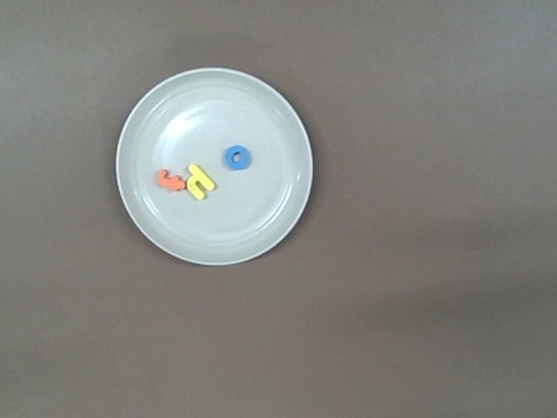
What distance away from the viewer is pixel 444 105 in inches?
22.18

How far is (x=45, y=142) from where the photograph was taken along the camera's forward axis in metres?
0.551

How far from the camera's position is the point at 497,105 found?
0.565 m

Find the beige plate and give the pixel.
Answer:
(266, 227)

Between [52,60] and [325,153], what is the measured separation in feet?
0.965

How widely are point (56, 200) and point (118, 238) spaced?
0.076 meters

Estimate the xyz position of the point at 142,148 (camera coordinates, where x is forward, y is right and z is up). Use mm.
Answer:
(542, -139, 61)

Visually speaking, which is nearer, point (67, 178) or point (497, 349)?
point (67, 178)

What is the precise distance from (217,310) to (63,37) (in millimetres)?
325

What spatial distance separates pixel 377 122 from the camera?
0.562 m

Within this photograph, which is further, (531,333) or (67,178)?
(531,333)

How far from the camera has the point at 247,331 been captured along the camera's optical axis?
589 millimetres

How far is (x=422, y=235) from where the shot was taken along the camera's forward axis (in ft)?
1.907

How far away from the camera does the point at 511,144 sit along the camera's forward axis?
57.2cm

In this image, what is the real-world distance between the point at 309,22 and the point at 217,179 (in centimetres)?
18.3

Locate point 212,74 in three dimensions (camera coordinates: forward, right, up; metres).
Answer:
(0.528, -0.065, 0.131)

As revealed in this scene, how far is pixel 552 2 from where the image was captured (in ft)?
1.815
